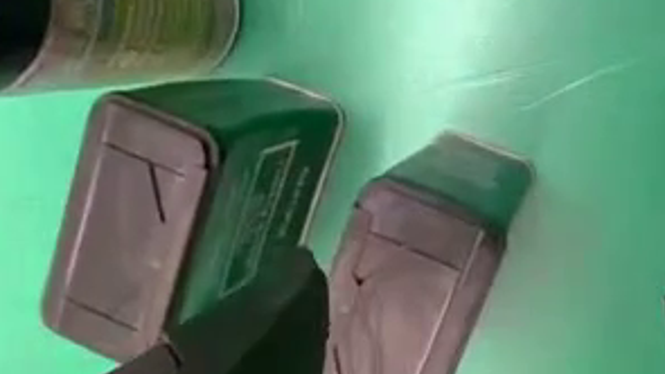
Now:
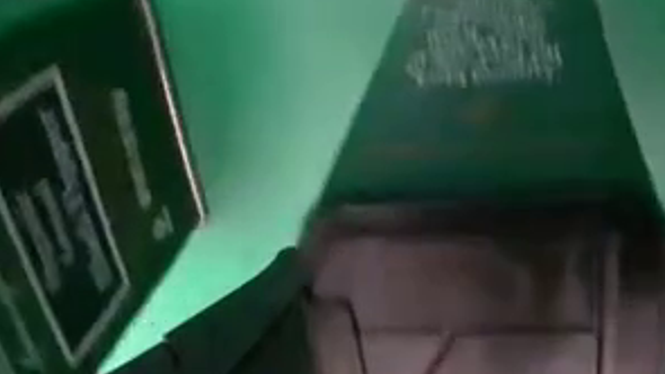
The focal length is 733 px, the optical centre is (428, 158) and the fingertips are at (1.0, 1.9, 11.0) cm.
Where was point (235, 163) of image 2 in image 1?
[328, 226]
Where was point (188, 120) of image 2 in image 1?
[322, 197]
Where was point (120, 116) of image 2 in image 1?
[300, 181]
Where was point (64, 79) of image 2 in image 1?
[295, 149]
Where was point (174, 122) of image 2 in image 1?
[315, 194]
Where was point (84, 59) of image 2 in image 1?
[309, 142]
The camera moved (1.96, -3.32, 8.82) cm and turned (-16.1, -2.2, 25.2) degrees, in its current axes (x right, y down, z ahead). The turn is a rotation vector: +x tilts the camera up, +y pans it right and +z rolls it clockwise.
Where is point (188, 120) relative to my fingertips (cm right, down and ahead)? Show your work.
In image 1: (322, 197)
Lens distortion: small
Without the rotation = (322, 197) rotated by (16.1, 2.2, -25.2) degrees = (330, 32)
Parallax in x = 330 − 188 = 142 px
Pixels from centre = 330 − 428 = -98 px
Depth = (focal length × move right − pixels from centre × move ahead) / parallax = (733 × 1.96 − (-98) × 8.82) / 142 = (1436.68 − (-864.36)) / 142 = 2301.04 / 142 = 16.2 cm
Right of the camera = (x − centre x) × depth / focal length = (188 − 428) × 16.2 / 733 = -5.3 cm
Down from the camera = (y − centre y) × depth / focal length = (120 − 158) × 16.2 / 733 = -0.8 cm
From the fingertips = (right, down, depth) − fingertips = (-5.3, -0.8, 16.2) − (1.0, 1.9, 11.0) = (-6.3, -2.7, 5.2) cm
Is that point where the fingertips would close? no
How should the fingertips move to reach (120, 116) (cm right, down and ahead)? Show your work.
In image 1: (300, 181)
Lens distortion: small
Without the rotation = (300, 181) rotated by (16.1, 2.2, -25.2) degrees = (303, 26)
Parallax in x = 303 − 120 = 183 px
Pixels from centre = 303 − 428 = -125 px
Depth = (focal length × move right − pixels from centre × move ahead) / parallax = (733 × 1.96 − (-125) × 8.82) / 183 = (1436.68 − (-1102.5)) / 183 = 2539.18 / 183 = 13.9 cm
Right of the camera = (x − centre x) × depth / focal length = (120 − 428) × 13.9 / 733 = -5.8 cm
Down from the camera = (y − centre y) × depth / focal length = (116 − 158) × 13.9 / 733 = -0.8 cm
From the fingertips = (right, down, depth) − fingertips = (-5.8, -0.8, 13.9) − (1.0, 1.9, 11.0) = (-6.8, -2.7, 2.9) cm
Is that point where the fingertips would close? no
